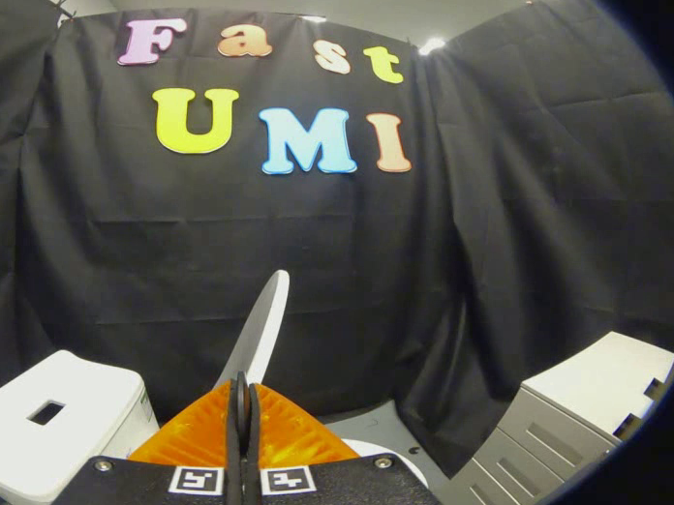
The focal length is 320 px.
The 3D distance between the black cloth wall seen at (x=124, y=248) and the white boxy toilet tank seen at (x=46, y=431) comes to eighty-five centimetres.
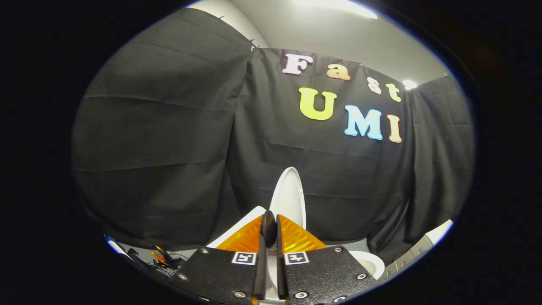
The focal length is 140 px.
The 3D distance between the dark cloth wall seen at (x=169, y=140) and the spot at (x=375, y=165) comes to one hundred fifty-one centimetres.
